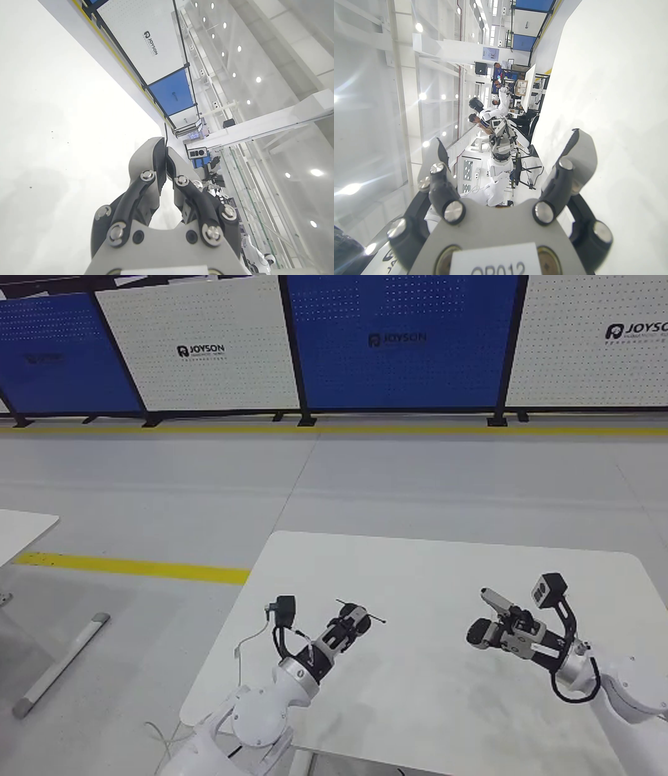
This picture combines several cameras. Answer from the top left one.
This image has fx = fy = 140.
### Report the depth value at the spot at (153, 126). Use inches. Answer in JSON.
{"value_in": 29.2}

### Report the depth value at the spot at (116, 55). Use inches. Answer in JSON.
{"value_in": 80.5}

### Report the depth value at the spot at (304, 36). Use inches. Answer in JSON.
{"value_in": 120.6}

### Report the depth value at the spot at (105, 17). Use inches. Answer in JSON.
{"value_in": 68.9}

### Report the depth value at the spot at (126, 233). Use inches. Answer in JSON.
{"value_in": 2.2}

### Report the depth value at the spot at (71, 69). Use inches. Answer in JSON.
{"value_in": 11.7}

